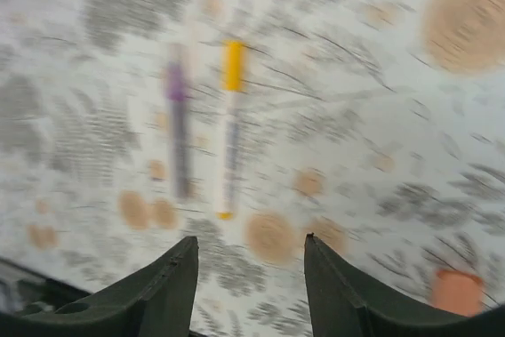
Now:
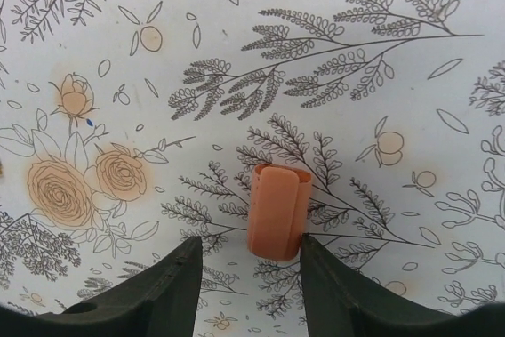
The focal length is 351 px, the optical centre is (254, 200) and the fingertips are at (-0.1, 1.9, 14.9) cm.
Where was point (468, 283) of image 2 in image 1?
out of view
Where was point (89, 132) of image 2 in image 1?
[310, 207]
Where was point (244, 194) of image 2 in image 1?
[418, 279]
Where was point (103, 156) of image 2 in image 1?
[314, 224]
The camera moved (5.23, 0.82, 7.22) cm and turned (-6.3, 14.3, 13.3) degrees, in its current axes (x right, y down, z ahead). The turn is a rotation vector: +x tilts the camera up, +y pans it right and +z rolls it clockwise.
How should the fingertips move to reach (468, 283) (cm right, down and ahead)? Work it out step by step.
In image 1: out of view, so can't triangulate
Depth ≈ 14.9 cm
Right of the camera = (x - centre x) * depth / focal length = (468 - 254) * 14.9 / 351 = 9.1 cm
Down from the camera = (y - centre y) * depth / focal length = (283 - 200) * 14.9 / 351 = 3.5 cm
From the fingertips = (right, down, depth) - fingertips = (9.1, 3.5, 14.9) - (-0.1, 1.9, 14.9) = (9.2, 1.6, 0.0) cm
Between the fingers? no
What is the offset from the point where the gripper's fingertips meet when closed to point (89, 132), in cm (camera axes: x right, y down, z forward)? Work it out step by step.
In image 1: (310, 207)
Lens distortion: small
Corrected for the turn = (310, 207) rotated by (6.3, -14.3, -13.3) degrees = (218, 166)
Parallax in x = 218 - 89 = 129 px
Pixels from centre = 218 - 254 = -36 px
Depth = (focal length * move right - pixels from centre * move ahead) / parallax = (351 * 5.23 - (-36) * 7.22) / 129 = (1835.73 - (-259.92)) / 129 = 2095.65 / 129 = 16.2 cm
Right of the camera = (x - centre x) * depth / focal length = (89 - 254) * 16.2 / 351 = -7.6 cm
Down from the camera = (y - centre y) * depth / focal length = (132 - 200) * 16.2 / 351 = -3.1 cm
From the fingertips = (right, down, depth) - fingertips = (-7.6, -3.1, 16.2) - (-0.1, 1.9, 14.9) = (-7.5, -5.0, 1.3) cm
Between the fingers? no
